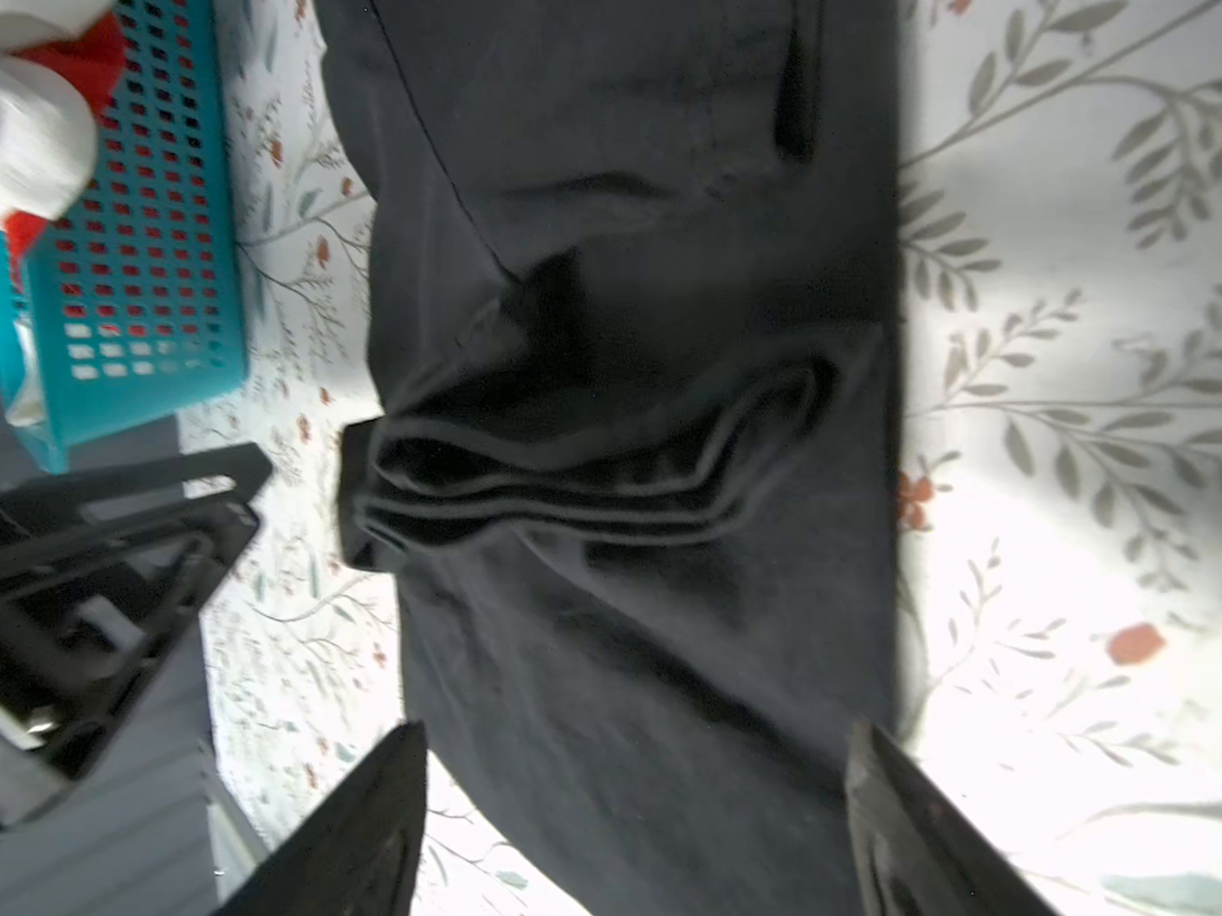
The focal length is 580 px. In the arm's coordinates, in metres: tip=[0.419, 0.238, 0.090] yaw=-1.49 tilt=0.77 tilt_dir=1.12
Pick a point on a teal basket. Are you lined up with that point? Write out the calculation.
Teal basket: pixel (126, 294)
Spot straight below the gripper: (787, 630)
Error right in the picture ≈ -0.384 m
Error up in the picture ≈ 0.095 m
Picture right, in the arm's axes = (cos(yaw), sin(yaw)) = (cos(-1.49), sin(-1.49)) = (0.081, -0.997)
Picture up, in the arm's axes = (-sin(yaw), cos(yaw)) = (0.997, 0.081)
Move = error right * picture right + error up * picture up = -0.384 * (0.081, -0.997) + 0.095 * (0.997, 0.081) = (0.064, 0.391) m
New position = tip + move = (0.419, 0.238) + (0.064, 0.391) = (0.483, 0.629) m
Distance to move = sqrt(0.064^2 + 0.391^2) = 0.396 m
Lined up (within 0.02 m)? 0.396 >= 0.02, so no
